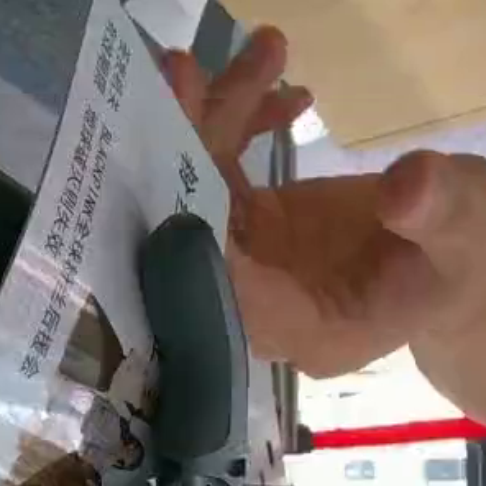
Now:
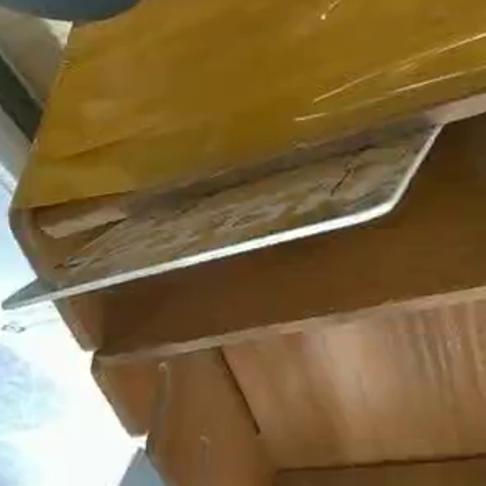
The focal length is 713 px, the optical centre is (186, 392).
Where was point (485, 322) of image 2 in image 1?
out of view
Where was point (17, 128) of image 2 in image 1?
out of view
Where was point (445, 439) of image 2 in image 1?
out of view
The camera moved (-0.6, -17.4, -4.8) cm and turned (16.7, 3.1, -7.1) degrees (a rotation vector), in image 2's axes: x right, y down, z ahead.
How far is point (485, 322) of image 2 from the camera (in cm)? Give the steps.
Same point in image 1: out of view, so can't triangulate
Depth by eye ~ 17.2 cm
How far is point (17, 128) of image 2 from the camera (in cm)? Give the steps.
Same point in image 1: out of view, so can't triangulate
Depth by eye ~ 17.8 cm
